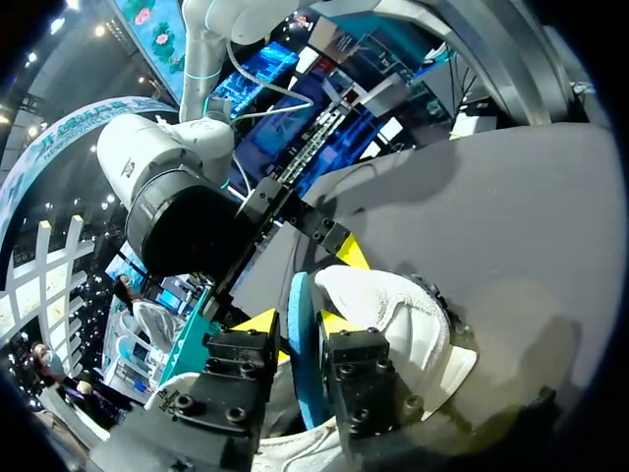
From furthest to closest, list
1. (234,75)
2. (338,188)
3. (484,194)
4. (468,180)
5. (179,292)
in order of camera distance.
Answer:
1. (179,292)
2. (234,75)
3. (338,188)
4. (468,180)
5. (484,194)

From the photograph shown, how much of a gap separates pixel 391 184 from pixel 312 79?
9.304ft

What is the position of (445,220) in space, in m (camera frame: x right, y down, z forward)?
(0.158, -0.017, 0.201)

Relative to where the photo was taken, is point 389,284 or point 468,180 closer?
point 389,284

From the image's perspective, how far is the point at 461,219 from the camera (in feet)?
0.591

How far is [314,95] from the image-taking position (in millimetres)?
2306

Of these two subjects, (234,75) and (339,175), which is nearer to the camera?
(339,175)

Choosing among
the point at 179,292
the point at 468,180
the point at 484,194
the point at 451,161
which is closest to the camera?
the point at 484,194

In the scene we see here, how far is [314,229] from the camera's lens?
0.153 m

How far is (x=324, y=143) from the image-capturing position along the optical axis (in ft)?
7.688

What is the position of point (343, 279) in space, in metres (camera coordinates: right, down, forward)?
(0.017, 0.022, 0.100)

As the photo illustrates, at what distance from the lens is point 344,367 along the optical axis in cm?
6.6

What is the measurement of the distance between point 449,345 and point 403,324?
5.1 centimetres

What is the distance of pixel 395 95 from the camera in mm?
2671

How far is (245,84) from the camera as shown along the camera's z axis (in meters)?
1.864

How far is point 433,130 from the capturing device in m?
1.704

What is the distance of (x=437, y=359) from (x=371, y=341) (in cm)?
5.6

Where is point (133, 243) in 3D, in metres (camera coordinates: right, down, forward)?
(-0.102, 0.005, 0.090)

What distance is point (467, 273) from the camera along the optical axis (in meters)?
0.144

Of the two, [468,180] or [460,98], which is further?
[460,98]

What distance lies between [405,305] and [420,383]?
51mm

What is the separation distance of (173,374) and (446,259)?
50.2 cm

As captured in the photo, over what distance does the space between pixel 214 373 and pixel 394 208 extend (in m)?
0.311
